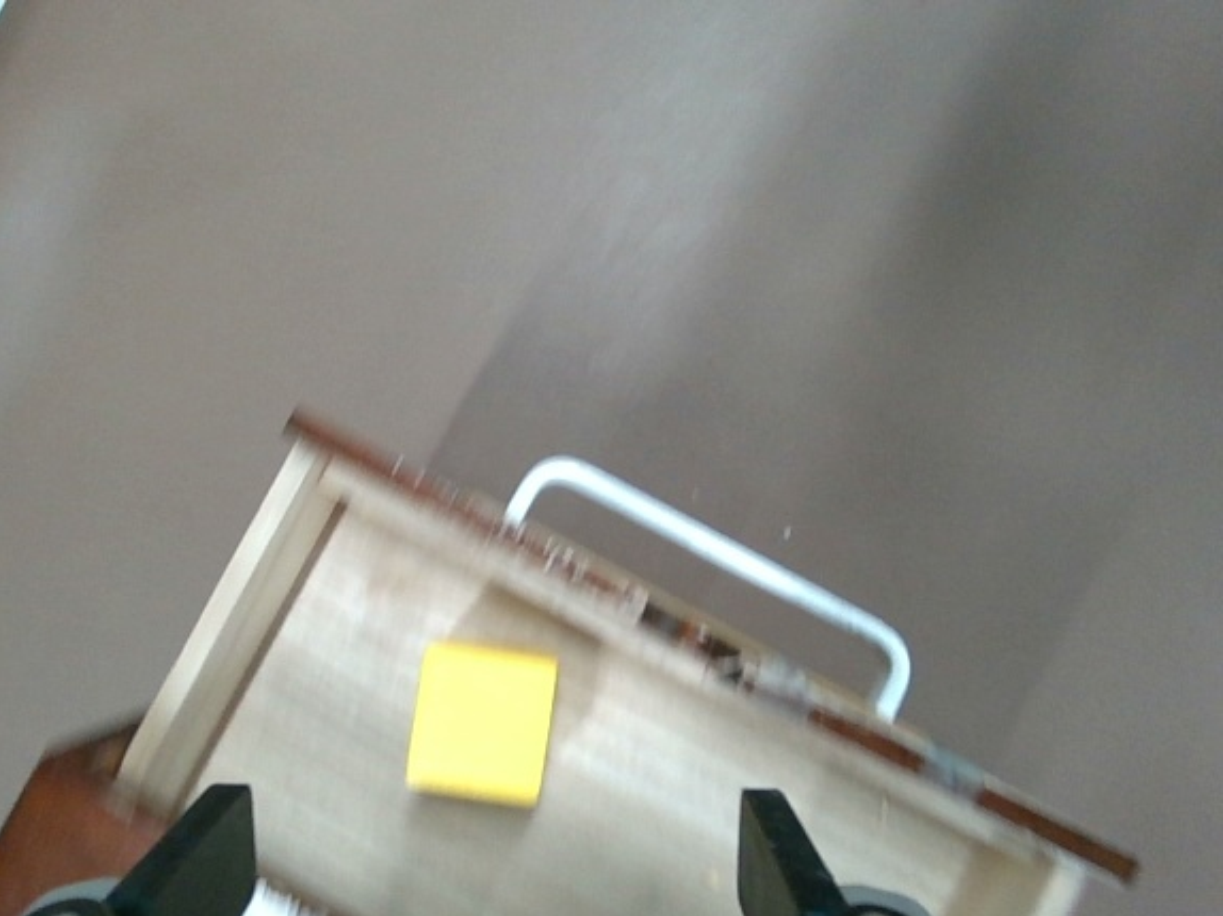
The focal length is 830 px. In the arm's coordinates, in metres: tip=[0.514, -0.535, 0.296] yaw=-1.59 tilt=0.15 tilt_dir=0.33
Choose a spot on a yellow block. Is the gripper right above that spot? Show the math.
Yellow block: at (482, 718)
Spot straight below the gripper: (540, 712)
Offset right in the image ≈ -0.022 m
Offset up in the image ≈ -0.002 m
Image right, in the arm's axes = (cos(yaw), sin(yaw)) = (cos(-1.59), sin(-1.59)) = (-0.019, -1.000)
Image up, in the arm's axes = (-sin(yaw), cos(yaw)) = (1.000, -0.019)
Move = offset right · image right + offset up · image up = -0.022 · (-0.019, -1.000) + (-0.002) · (1.000, -0.019) = (-0.002, 0.022) m
New position = tip + move = (0.514, -0.535) + (-0.002, 0.022) = (0.512, -0.513) m
Length of the move = √((-0.002)² + 0.022²) = 0.022 m
Lined up (within 0.02 m)? 0.022 ≥ 0.02, so no
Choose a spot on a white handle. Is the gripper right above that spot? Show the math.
White handle: at (685, 533)
Spot straight below the gripper: (540, 712)
Offset right in the image ≈ 0.071 m
Offset up in the image ≈ 0.068 m
Image right, in the arm's axes = (cos(yaw), sin(yaw)) = (cos(-1.59), sin(-1.59)) = (-0.019, -1.000)
Image up, in the arm's axes = (-sin(yaw), cos(yaw)) = (1.000, -0.019)
Move = offset right · image right + offset up · image up = 0.071 · (-0.019, -1.000) + 0.068 · (1.000, -0.019) = (0.067, -0.072) m
New position = tip + move = (0.514, -0.535) + (0.067, -0.072) = (0.581, -0.607) m
Length of the move = √(0.067² + (-0.072)²) = 0.098 m
Lined up (within 0.02 m)? 0.098 ≥ 0.02, so no
